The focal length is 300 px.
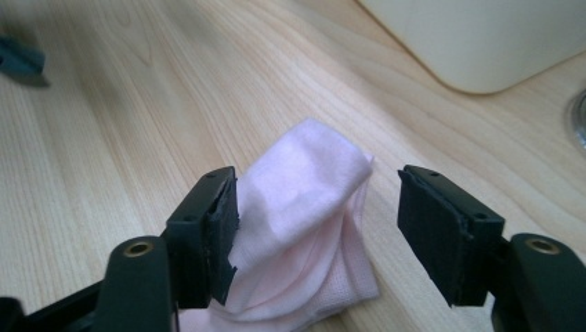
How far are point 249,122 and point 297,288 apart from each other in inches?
3.81

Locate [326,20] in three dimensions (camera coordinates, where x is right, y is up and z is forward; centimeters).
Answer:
(2.3, 9.8, 20.1)

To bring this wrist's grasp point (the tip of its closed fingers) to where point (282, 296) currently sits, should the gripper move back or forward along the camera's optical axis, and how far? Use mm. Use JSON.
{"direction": "back", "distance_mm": 18}

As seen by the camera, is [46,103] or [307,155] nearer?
[307,155]

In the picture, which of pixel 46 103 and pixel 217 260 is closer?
pixel 217 260

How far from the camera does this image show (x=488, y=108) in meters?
0.158

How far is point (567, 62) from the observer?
0.168 metres

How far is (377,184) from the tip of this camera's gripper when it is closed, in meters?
0.043

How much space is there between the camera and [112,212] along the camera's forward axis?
144mm

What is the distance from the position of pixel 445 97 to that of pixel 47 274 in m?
0.212

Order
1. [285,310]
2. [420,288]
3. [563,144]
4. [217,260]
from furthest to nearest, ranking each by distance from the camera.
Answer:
[563,144], [420,288], [285,310], [217,260]

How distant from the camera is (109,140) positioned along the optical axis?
6.49 inches

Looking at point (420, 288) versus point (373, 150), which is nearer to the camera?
point (420, 288)

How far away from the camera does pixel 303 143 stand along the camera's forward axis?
97 mm

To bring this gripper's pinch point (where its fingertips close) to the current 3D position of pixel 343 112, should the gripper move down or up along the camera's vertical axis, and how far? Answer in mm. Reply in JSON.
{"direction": "up", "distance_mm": 35}

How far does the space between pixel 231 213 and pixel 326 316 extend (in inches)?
2.44

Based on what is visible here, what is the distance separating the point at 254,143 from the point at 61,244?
4.00 inches

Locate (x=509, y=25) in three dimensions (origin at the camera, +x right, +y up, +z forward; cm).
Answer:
(8.8, 5.7, 12.1)

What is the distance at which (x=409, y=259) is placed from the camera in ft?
0.408

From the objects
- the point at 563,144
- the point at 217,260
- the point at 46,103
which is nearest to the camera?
the point at 217,260

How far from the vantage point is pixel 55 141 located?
16.7cm

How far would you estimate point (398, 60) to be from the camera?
179mm

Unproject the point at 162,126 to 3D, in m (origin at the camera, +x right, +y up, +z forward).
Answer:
(-0.072, 0.022, 0.167)

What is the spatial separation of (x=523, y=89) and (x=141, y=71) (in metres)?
0.224

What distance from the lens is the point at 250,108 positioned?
0.555 feet

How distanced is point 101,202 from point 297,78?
0.124 m

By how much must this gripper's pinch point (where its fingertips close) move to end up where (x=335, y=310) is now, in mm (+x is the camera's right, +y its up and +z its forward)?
(8, -49, 3)
